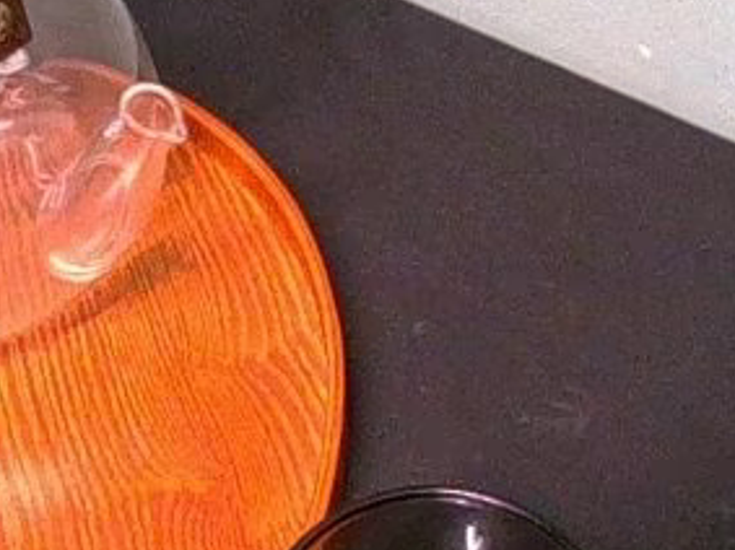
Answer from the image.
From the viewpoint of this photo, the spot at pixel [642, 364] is 28.4 cm away.
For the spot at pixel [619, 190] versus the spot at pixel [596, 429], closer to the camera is the spot at pixel [596, 429].
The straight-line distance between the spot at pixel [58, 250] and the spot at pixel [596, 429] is 14.8 cm.
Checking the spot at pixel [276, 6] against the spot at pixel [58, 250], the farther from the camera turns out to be the spot at pixel [276, 6].
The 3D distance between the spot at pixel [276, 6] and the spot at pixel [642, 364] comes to 22.5 cm.
